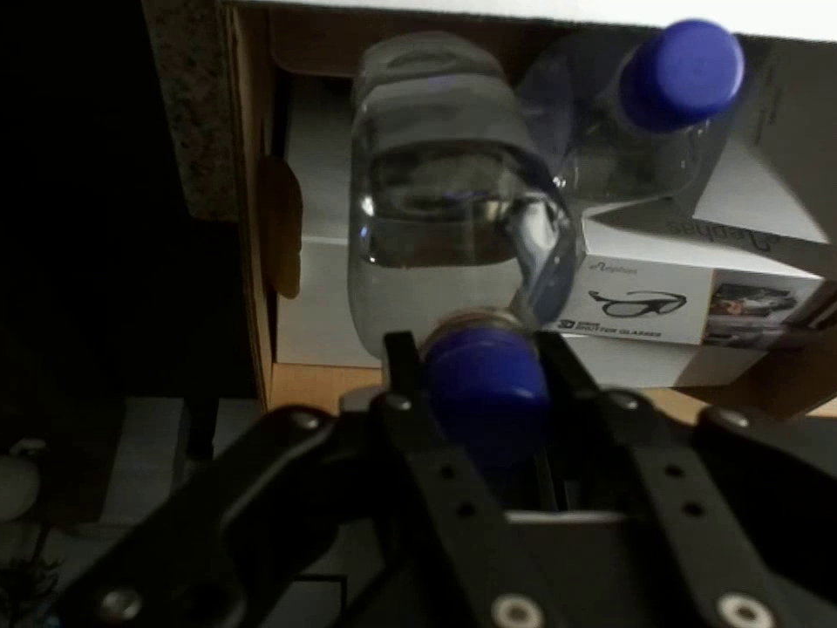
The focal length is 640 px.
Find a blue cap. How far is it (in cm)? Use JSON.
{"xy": [685, 68], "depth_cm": 18.4}
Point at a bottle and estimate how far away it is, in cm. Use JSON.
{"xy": [460, 242], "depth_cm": 17.4}
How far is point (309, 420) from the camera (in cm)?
11.9
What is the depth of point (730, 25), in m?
0.20
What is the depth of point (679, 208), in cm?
37.8
